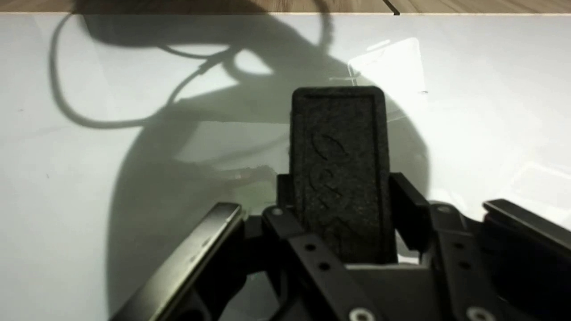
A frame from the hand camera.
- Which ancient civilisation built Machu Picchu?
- The Inca
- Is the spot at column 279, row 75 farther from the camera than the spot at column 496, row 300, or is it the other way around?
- The spot at column 279, row 75.
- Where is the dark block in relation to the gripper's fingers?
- The dark block is between the gripper's fingers.
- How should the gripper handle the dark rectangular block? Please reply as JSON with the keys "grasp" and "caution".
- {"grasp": "Close the jaws evenly on its two long sides", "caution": "Hold it firmly enough that it doesn't slip or twist"}
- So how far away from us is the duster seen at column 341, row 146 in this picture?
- 6.5 inches.
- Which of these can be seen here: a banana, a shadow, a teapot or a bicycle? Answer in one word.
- Shadow
